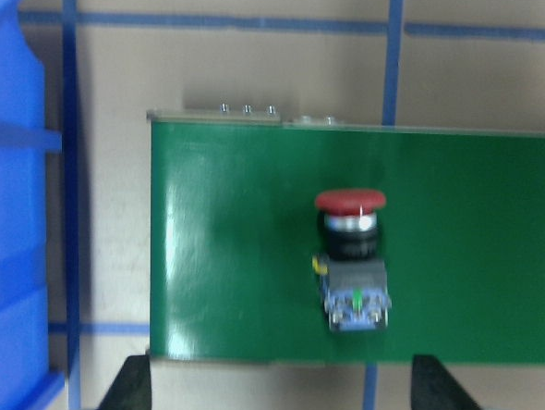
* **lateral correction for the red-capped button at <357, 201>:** Right
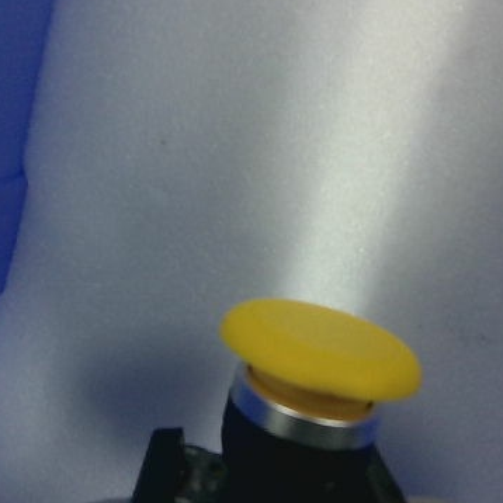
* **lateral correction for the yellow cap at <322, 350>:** Right
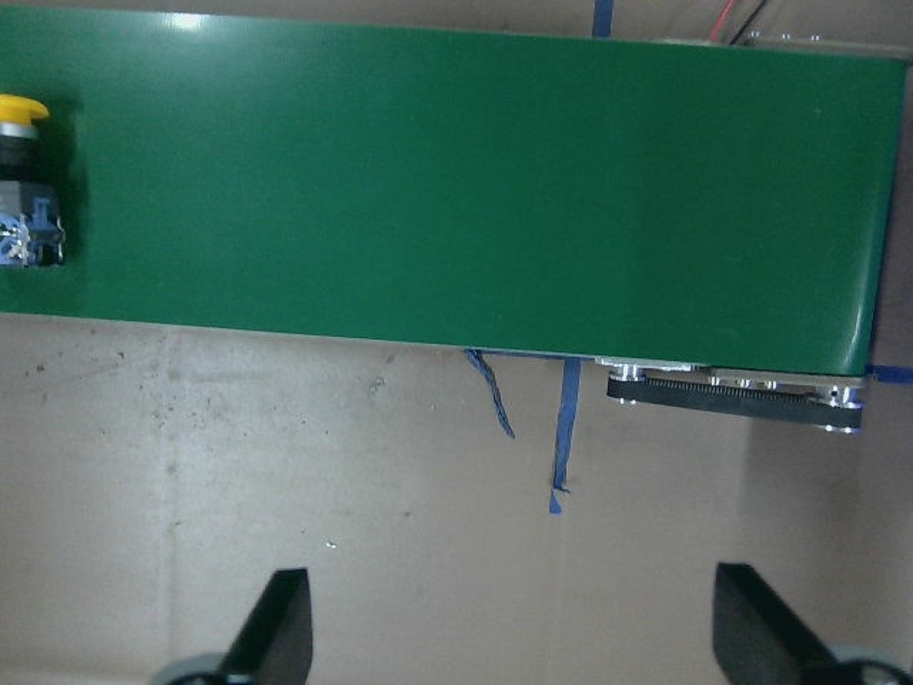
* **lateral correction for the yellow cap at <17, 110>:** Left
